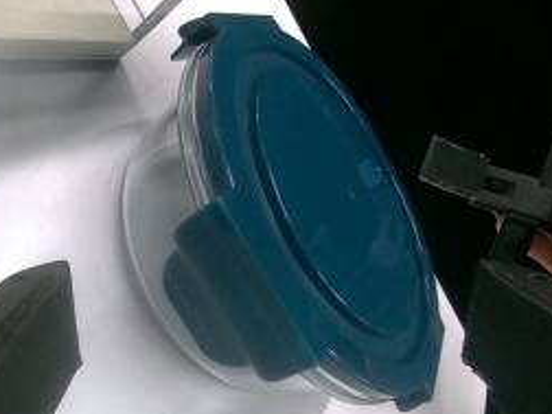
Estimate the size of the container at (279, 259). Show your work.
Physical size ≈ 13.2 cm
Edge pixels: (183, 27), (337, 397)
Size in the image = √((337 - 183)² + (397 - 27)²) = 401 px
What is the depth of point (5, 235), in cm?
14.5
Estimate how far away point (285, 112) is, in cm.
16.5
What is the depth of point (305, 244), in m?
0.14
